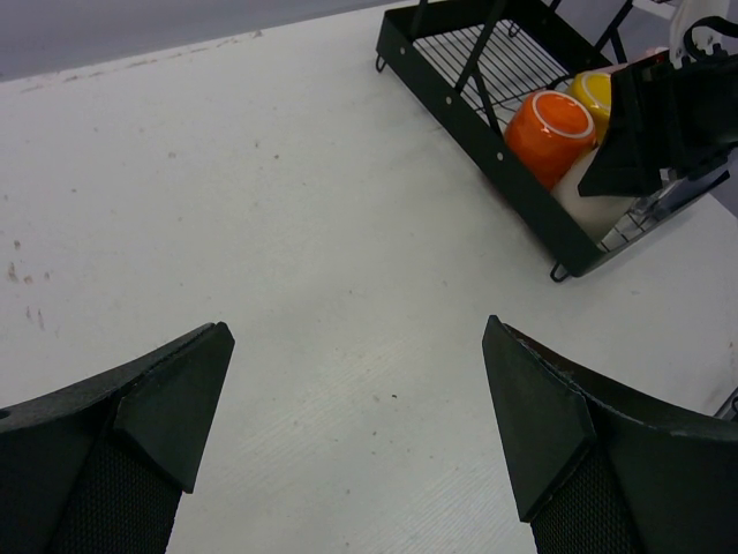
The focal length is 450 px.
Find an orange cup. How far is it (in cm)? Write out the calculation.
Location: (549, 133)
Opposite edges: (521, 161), (579, 103)
Size in the image = sqrt((579 - 521)^2 + (161 - 103)^2) = 82 px
Actual size ≈ 8.7 cm
Depth = focal length * actual size / size in the image = 450 * 8.7 / 82 = 47.7 cm
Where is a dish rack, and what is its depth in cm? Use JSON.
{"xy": [513, 37], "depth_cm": 71.4}
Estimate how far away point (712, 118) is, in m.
0.312
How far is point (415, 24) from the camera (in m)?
0.570
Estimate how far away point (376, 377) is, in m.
0.401
